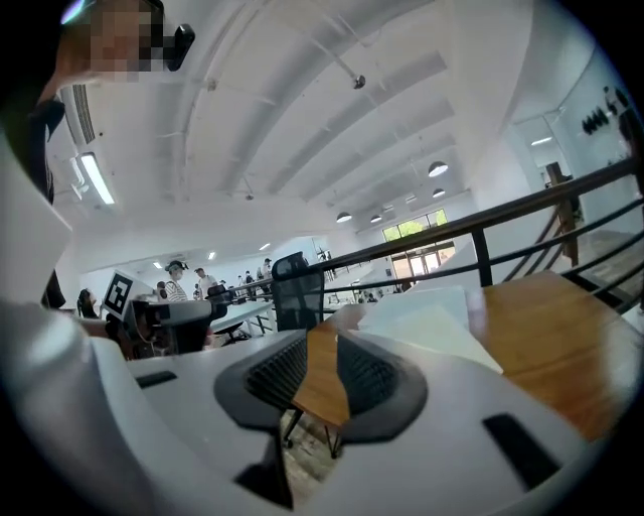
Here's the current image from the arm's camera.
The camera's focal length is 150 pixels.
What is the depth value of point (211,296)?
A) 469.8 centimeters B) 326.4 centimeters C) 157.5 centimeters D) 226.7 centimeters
D
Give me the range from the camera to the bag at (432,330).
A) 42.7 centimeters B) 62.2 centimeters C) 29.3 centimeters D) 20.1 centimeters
C
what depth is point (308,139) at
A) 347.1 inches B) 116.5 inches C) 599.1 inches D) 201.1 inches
B
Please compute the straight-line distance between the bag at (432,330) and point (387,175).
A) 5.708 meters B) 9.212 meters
A
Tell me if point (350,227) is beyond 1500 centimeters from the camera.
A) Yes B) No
B
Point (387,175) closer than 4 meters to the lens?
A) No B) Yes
A
